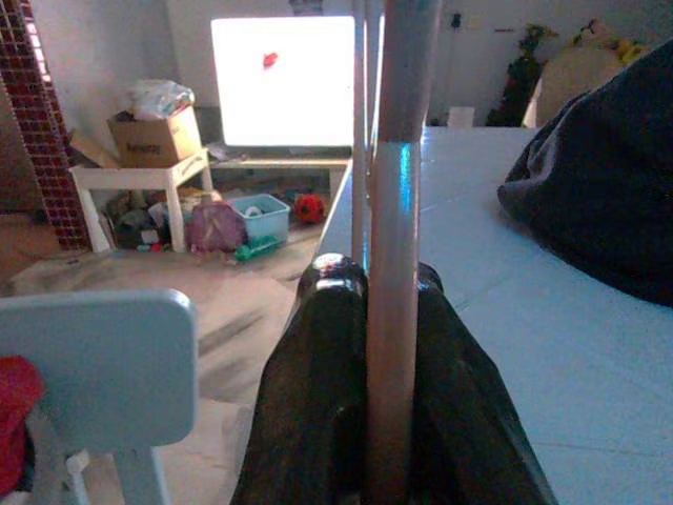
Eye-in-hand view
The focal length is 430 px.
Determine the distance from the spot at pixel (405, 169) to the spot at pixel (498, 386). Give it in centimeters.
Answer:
around 3.4 centimeters
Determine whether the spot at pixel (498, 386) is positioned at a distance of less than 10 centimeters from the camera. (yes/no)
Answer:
yes
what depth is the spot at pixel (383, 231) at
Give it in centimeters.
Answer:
around 6.1 centimeters
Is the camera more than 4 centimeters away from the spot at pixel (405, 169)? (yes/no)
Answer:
yes
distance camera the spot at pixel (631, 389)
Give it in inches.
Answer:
around 7.5 inches
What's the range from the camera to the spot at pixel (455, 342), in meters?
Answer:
around 0.066 meters
